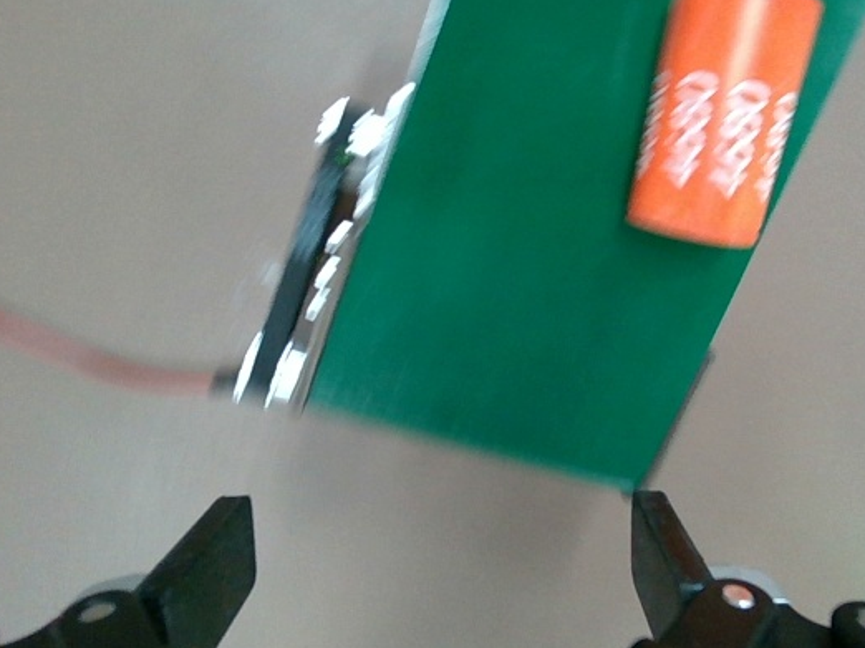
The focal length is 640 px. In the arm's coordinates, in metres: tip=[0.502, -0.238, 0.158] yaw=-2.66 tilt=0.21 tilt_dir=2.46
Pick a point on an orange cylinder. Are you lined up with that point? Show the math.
Orange cylinder: at (738, 43)
Spot straight below the gripper: (440, 351)
Error right in the image ≈ 0.100 m
Error up in the image ≈ 0.115 m
Image right, in the arm's axes = (cos(yaw), sin(yaw)) = (cos(-2.66), sin(-2.66)) = (-0.886, -0.463)
Image up, in the arm's axes = (-sin(yaw), cos(yaw)) = (0.463, -0.886)
Move = error right · image right + error up · image up = 0.100 · (-0.886, -0.463) + 0.115 · (0.463, -0.886) = (-0.035, -0.148) m
Target = tip + move = (0.502, -0.238) + (-0.035, -0.148) = (0.467, -0.386) m
Length of the move = √((-0.035)² + (-0.148)²) = 0.152 m
Lined up (within 0.02 m)? 0.152 ≥ 0.02, so no
